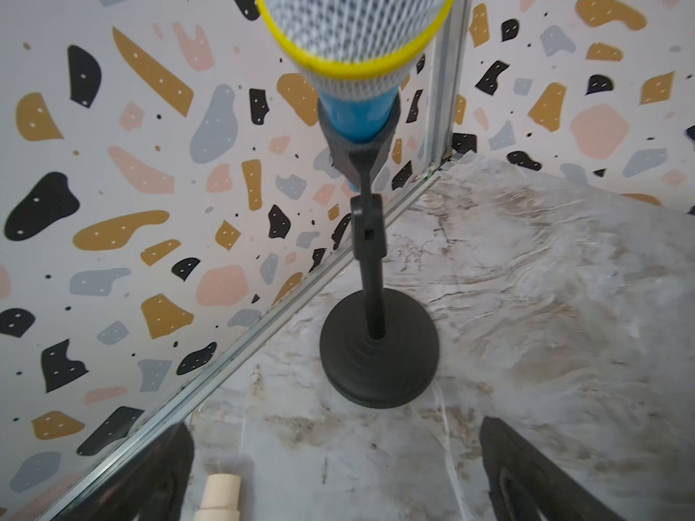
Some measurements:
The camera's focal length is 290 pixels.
In this image, the depth of the point at (161, 369) is roughly 0.30 m.
Weighing the point at (588, 263) against the point at (405, 476) for camera distance, the nearer is the point at (405, 476).
From the point at (161, 369) to the point at (491, 198) it is 0.45 m.
The estimated distance from the point at (300, 164) to the point at (405, 476) is 0.30 m.
